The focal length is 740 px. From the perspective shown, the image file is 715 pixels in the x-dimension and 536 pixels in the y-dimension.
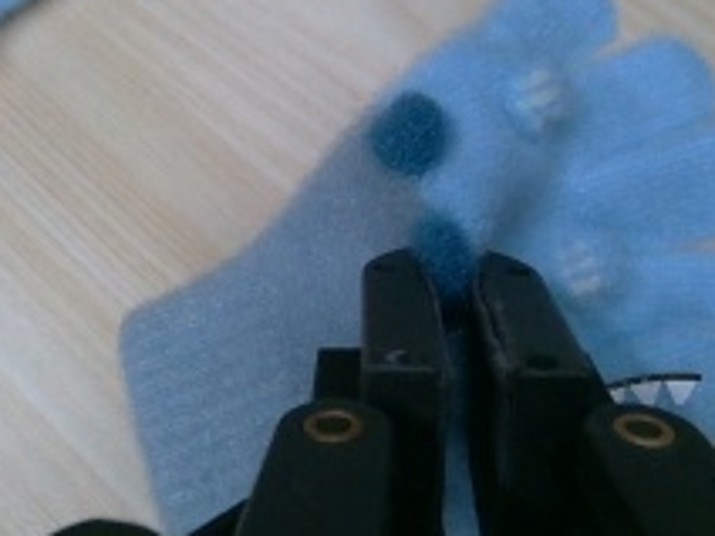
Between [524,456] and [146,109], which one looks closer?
[524,456]

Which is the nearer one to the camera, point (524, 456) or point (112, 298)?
point (524, 456)

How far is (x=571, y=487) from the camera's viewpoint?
0.072 m

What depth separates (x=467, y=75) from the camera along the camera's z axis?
101 millimetres

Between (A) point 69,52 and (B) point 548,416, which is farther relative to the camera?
(A) point 69,52

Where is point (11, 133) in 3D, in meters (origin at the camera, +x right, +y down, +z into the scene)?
(-0.091, -0.036, 0.193)

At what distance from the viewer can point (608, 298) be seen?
0.110 metres

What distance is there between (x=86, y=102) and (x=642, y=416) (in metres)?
0.171

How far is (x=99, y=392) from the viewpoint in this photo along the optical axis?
0.177m

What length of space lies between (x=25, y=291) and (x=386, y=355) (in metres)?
0.136

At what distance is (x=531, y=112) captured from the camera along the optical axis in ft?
0.331

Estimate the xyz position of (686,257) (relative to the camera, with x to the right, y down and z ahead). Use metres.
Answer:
(0.050, -0.002, 0.111)

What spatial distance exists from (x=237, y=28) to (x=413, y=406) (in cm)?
15.4

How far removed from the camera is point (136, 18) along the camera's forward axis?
0.661 ft

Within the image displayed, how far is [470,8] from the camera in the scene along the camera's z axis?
201 millimetres

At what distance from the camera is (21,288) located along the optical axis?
0.601 ft

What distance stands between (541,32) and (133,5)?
0.136 m

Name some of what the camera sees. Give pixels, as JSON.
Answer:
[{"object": "grey ribbed cuff", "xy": [261, 335]}]
